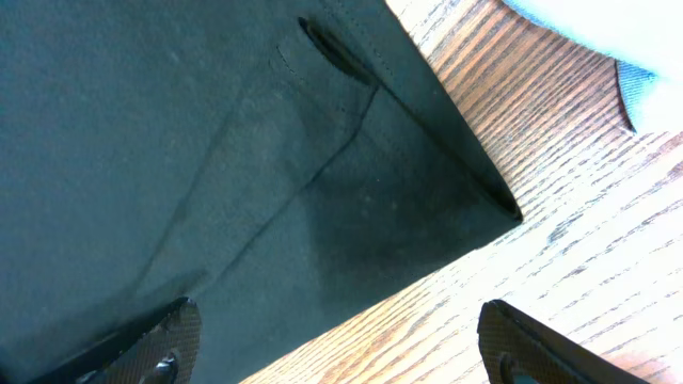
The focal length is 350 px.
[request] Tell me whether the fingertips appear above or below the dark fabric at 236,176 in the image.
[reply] The fingertips appear below the dark fabric at 236,176 in the image.
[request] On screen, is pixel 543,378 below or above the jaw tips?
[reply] In the camera image, pixel 543,378 is below the jaw tips.
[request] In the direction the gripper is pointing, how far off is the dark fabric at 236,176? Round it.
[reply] About 0.08 metres along the axis.
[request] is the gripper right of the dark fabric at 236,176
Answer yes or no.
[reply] yes
